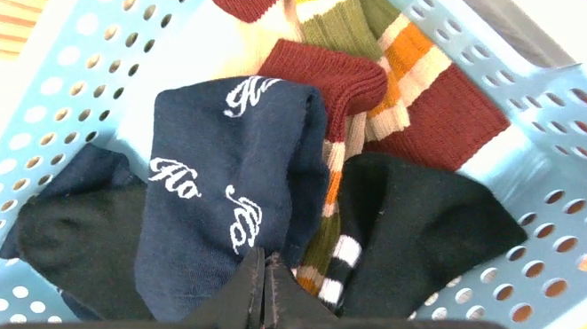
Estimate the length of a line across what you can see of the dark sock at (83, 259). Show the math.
Actual size ~ 6.1 cm
Endpoints: (80, 194), (86, 306)
Size in the image = sqrt((86 - 80)**2 + (306 - 194)**2) = 112 px
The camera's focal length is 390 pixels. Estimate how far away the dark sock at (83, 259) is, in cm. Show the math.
Depth = focal length * actual size / size in the image = 390 * 6.1 / 112 = 21.2 cm
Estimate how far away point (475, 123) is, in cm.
18.2
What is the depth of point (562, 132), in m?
0.153
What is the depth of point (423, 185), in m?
0.169
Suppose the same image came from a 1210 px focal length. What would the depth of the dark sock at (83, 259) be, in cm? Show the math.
Depth = focal length * actual size / size in the image = 1210 * 6.1 / 112 = 65.9 cm
